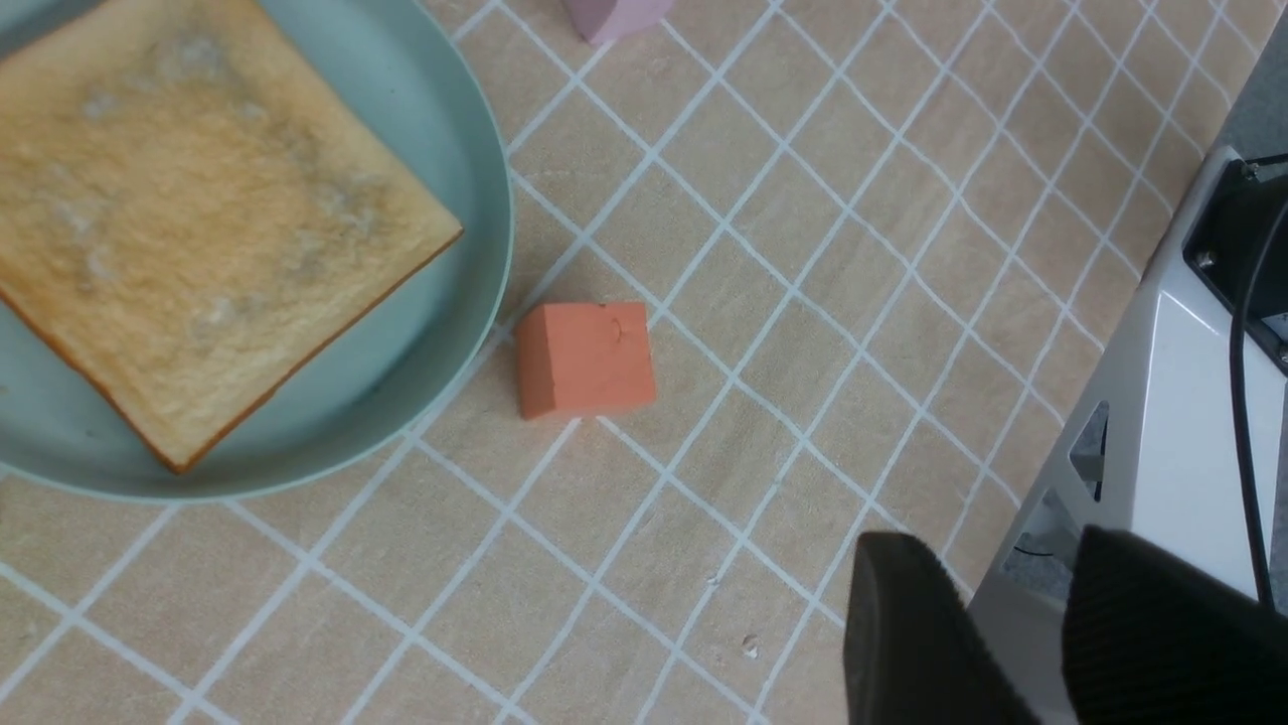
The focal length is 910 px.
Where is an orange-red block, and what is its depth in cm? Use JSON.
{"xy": [584, 338], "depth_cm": 29.4}
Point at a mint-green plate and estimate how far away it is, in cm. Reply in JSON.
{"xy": [373, 43], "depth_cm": 31.1}
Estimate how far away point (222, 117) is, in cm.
27.4
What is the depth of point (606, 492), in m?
0.324
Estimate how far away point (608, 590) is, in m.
0.318
